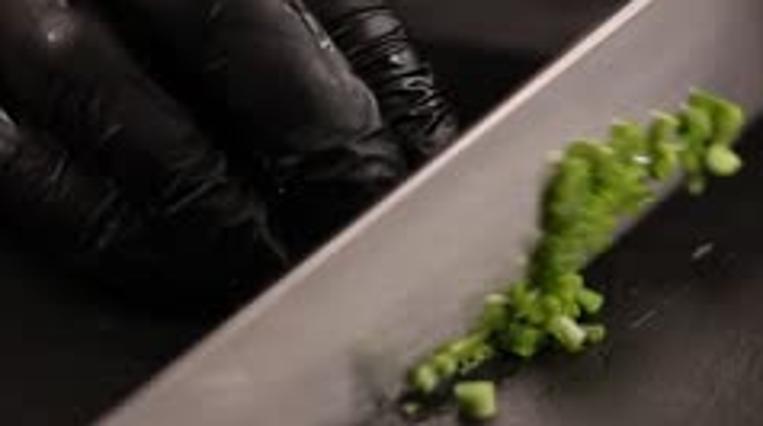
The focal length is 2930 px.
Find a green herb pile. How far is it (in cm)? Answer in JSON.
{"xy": [575, 245], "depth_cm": 59.8}
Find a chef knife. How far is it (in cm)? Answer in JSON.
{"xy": [453, 222], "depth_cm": 57.9}
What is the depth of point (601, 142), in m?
0.608
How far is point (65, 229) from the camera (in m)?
0.610
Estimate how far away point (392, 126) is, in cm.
62.1
